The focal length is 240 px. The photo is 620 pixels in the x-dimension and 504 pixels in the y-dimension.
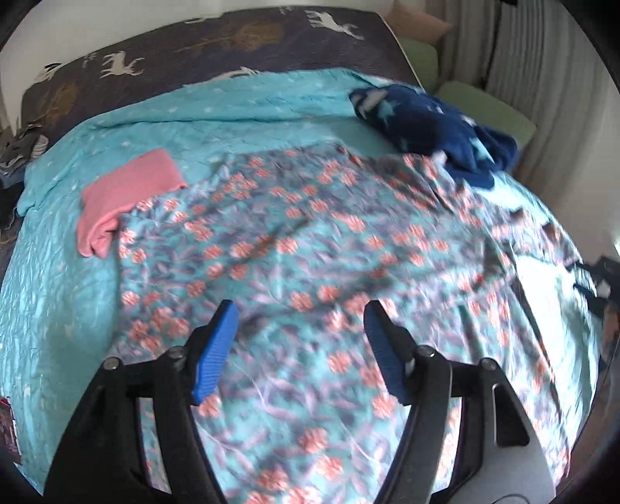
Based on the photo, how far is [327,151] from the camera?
13.12 inches

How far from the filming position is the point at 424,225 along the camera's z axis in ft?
0.797

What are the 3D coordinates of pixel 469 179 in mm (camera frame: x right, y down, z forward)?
(278, -109, 312)

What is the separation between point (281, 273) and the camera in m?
0.204

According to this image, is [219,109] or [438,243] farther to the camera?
[219,109]

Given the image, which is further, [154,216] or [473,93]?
[473,93]

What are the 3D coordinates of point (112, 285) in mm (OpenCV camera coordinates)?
(-203, 42, 196)

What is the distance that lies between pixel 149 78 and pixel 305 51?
0.618m

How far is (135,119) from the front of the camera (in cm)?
54.2

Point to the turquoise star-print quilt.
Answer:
[58, 310]

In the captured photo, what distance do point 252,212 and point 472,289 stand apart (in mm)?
244

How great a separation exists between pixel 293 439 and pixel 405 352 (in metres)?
0.105

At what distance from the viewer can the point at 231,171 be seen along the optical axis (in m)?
0.308

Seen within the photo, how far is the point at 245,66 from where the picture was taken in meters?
0.667

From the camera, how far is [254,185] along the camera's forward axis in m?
0.292

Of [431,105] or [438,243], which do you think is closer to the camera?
[438,243]

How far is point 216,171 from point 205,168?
0.125 ft

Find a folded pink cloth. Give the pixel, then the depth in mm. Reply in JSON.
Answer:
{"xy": [124, 198], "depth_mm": 247}

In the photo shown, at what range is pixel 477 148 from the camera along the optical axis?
10.50 inches
